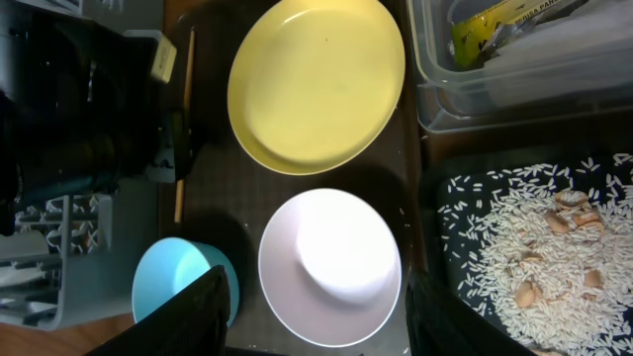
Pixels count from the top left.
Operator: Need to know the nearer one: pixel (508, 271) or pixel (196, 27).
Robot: Pixel (508, 271)
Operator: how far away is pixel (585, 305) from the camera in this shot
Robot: 21.1 cm
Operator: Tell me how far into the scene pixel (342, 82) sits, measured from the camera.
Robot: 30.6 cm
